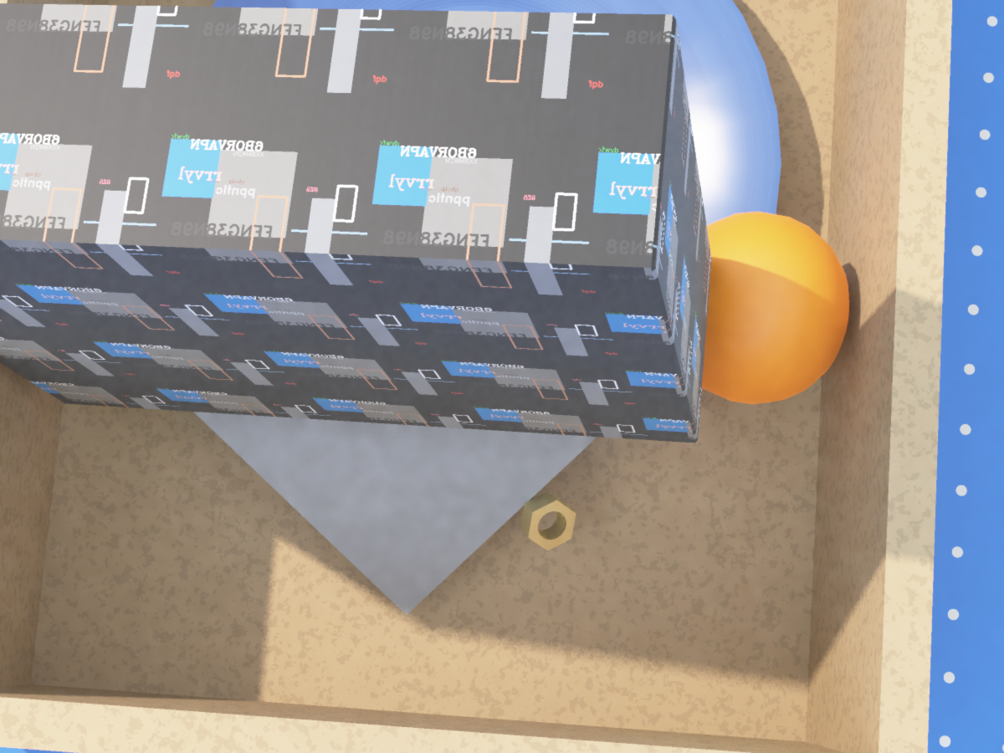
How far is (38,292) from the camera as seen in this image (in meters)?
0.45

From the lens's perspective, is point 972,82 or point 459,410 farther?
point 972,82

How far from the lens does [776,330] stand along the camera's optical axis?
54.3cm

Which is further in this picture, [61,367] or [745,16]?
[745,16]

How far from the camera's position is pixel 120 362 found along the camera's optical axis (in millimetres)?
514

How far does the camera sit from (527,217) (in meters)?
0.39

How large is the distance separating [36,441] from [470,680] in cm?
17.2

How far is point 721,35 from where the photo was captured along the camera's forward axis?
0.62 metres

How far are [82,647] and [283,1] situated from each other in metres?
0.24

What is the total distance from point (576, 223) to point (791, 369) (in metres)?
0.18

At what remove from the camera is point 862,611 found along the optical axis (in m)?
0.53

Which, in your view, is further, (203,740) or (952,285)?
(952,285)

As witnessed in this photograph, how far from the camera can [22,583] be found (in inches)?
23.13

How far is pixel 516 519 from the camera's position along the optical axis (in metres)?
0.62

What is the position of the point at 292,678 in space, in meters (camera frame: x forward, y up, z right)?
(0.608, -0.106, -0.074)

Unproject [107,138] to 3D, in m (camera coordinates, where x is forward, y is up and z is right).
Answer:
(0.412, 0.057, -0.094)

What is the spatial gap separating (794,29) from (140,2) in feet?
0.80
